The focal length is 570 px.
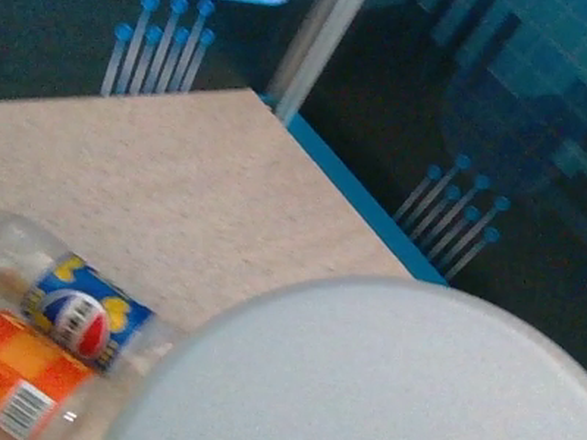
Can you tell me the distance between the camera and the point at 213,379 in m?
0.058

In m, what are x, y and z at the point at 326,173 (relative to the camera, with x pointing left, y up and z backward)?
(-0.049, 0.066, -0.825)

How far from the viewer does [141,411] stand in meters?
0.057

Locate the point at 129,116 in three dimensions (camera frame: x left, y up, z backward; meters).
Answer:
(0.185, 0.118, -0.676)

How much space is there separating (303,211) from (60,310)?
34.5 centimetres

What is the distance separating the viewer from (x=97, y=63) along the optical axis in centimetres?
63.8

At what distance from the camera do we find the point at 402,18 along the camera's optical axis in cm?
72.4

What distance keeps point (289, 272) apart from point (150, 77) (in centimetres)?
29.0

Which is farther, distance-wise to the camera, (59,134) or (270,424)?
(59,134)

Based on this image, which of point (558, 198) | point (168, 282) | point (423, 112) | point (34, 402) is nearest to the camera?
point (34, 402)

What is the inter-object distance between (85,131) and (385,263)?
374mm

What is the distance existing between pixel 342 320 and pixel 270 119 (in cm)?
76.9

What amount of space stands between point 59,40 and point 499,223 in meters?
0.529

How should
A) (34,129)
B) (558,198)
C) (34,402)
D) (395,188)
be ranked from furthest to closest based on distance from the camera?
(395,188), (558,198), (34,129), (34,402)

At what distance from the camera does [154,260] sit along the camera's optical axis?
0.551 meters

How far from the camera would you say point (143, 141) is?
0.657 meters

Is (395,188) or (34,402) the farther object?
(395,188)

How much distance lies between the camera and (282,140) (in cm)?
79.0

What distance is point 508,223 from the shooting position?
68.4cm

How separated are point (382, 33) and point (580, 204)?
336mm

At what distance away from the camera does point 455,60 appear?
0.688 m

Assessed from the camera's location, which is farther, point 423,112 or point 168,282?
point 423,112

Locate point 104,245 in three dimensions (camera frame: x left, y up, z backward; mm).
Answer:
(170, -24, -537)
